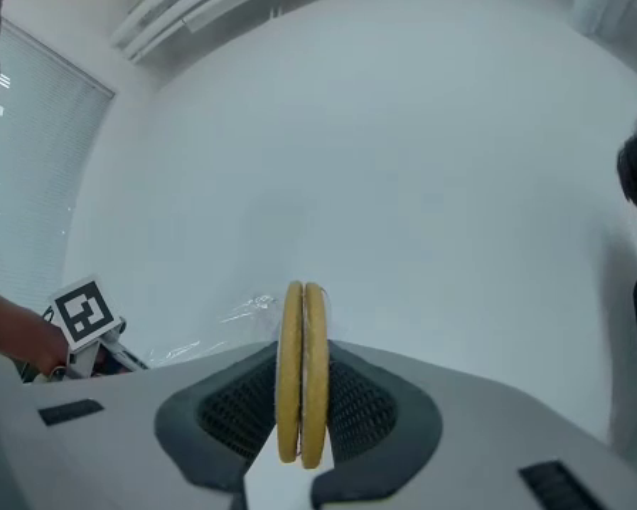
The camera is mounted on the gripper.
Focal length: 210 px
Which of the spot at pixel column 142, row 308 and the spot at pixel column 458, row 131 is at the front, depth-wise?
It's the spot at pixel column 458, row 131.
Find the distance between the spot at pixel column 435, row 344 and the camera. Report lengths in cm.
Close to 46.8 centimetres.
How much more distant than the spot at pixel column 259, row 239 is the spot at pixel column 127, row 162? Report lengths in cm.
By about 39.4 centimetres.
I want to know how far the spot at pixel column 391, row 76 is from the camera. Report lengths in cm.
58.9 centimetres or so.
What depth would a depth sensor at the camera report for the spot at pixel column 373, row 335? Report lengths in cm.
Maybe 51.4 centimetres.
